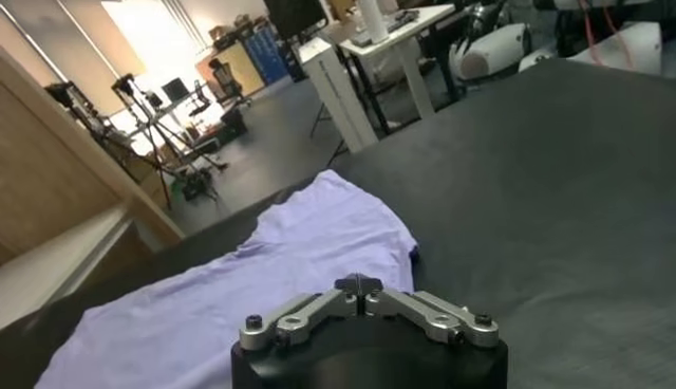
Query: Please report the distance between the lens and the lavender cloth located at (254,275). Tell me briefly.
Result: Depth: 0.446 meters.
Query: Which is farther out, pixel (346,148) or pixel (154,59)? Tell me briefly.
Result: pixel (154,59)
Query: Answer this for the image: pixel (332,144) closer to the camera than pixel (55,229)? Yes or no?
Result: No
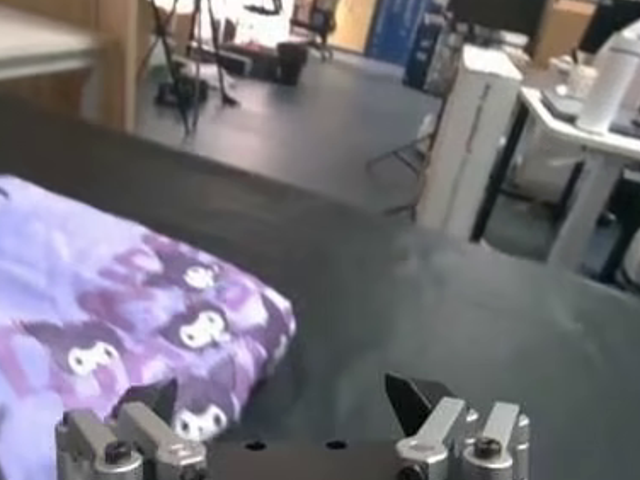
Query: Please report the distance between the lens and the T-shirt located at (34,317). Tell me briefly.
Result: Depth: 0.281 meters.
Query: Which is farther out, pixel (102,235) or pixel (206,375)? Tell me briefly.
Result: pixel (102,235)
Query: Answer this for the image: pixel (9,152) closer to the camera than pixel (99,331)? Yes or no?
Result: No
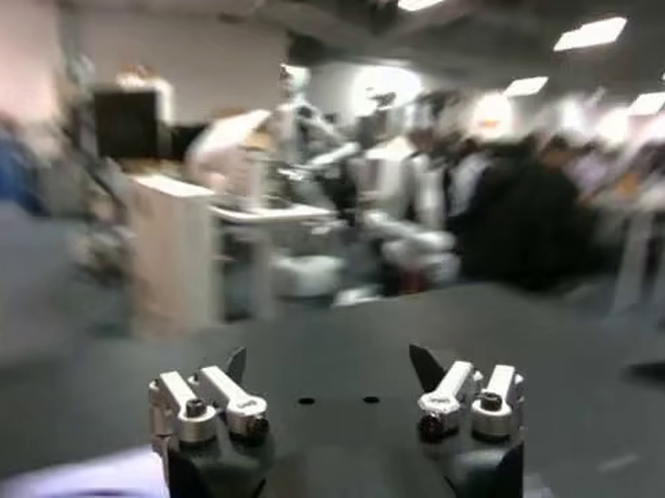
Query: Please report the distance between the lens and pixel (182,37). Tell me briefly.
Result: Depth: 5.937 meters.
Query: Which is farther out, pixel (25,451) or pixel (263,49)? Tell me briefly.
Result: pixel (263,49)
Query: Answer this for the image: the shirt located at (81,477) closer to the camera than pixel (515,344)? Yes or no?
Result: Yes
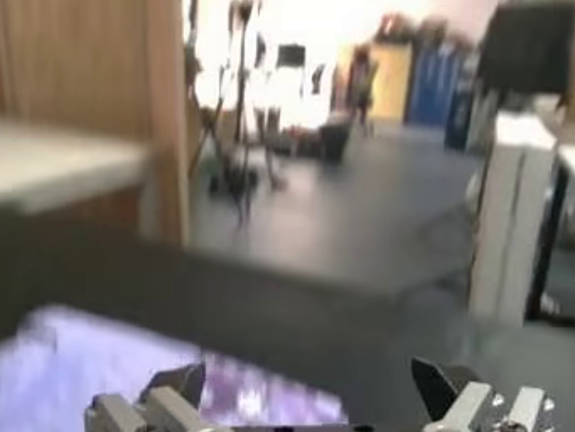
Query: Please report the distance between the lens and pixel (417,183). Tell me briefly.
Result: Depth: 4.657 meters.
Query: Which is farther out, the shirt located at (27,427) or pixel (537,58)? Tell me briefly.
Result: pixel (537,58)
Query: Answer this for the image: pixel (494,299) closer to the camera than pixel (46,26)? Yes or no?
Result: Yes
